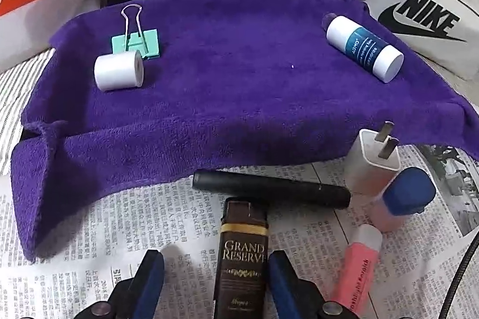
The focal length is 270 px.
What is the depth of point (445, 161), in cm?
16.0
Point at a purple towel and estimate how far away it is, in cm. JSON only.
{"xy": [219, 104], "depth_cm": 17.7}
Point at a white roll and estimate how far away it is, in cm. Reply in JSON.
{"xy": [119, 71], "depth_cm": 16.8}
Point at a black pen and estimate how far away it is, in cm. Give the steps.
Position in the image: (269, 187)
Edge pixels: (269, 203), (272, 177)
Size in the image = sqrt((272 - 269)^2 + (203 - 177)^2) = 26 px
Physical size ≈ 1.3 cm
Depth = focal length * physical size / size in the image = 270 * 1.3 / 26 = 13.5 cm
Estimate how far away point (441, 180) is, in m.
0.151
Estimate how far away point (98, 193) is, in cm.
14.0
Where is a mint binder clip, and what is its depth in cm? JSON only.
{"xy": [138, 42], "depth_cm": 20.3}
